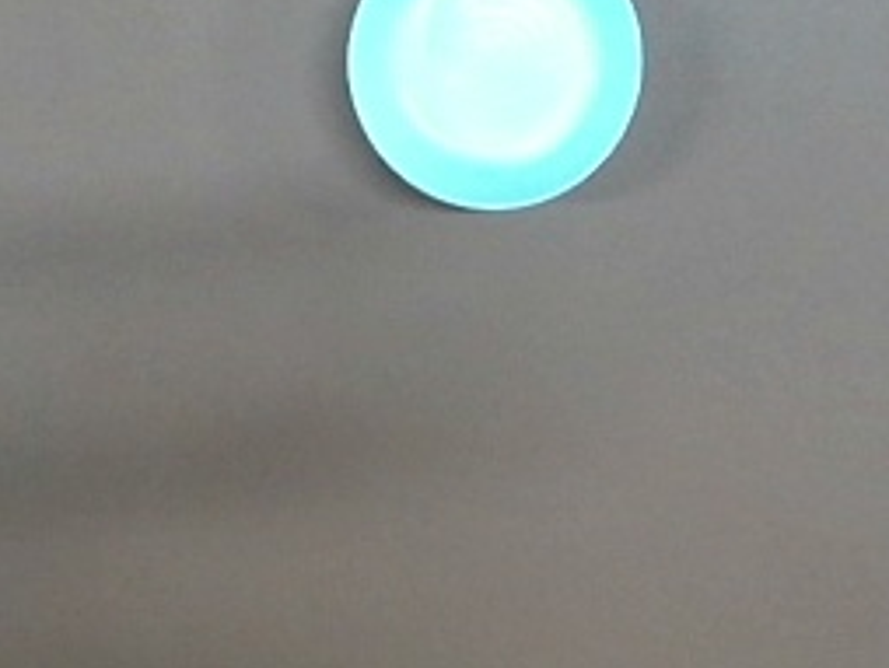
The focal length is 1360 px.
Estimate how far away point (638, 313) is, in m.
0.61
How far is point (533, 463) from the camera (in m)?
0.63
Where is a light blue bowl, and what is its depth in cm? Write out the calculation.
Location: (495, 33)
Edges: (348, 61), (642, 61)
Apparent size = 642 − 348 = 294 px
Actual size ≈ 12.3 cm
Depth = focal length × actual size ÷ apparent size = 1360 × 12.3 ÷ 294 = 56.9 cm
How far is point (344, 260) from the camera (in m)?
0.61
